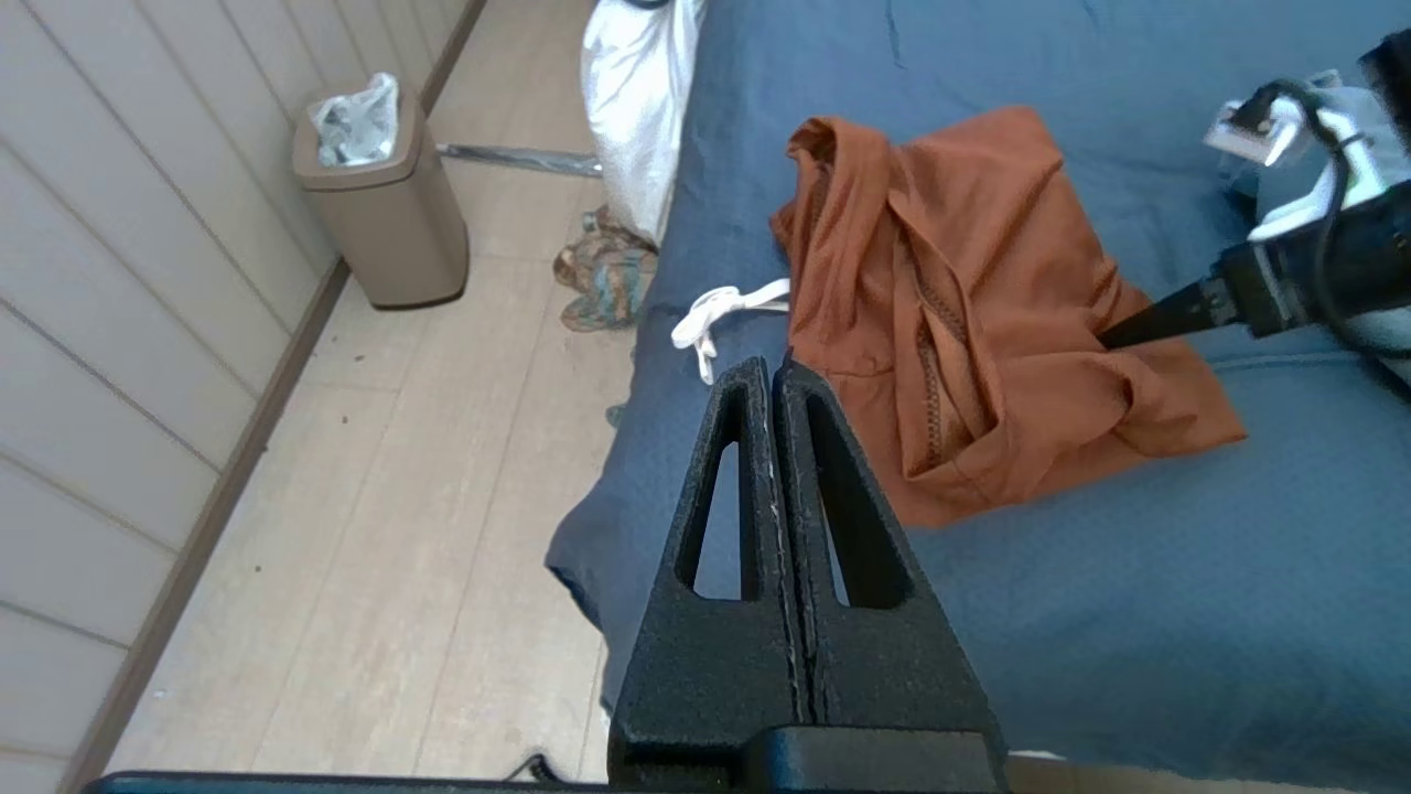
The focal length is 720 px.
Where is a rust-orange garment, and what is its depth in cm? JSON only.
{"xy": [970, 310], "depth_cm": 37.9}
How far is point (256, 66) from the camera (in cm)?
102.9
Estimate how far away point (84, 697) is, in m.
0.920
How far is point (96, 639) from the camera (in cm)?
92.1
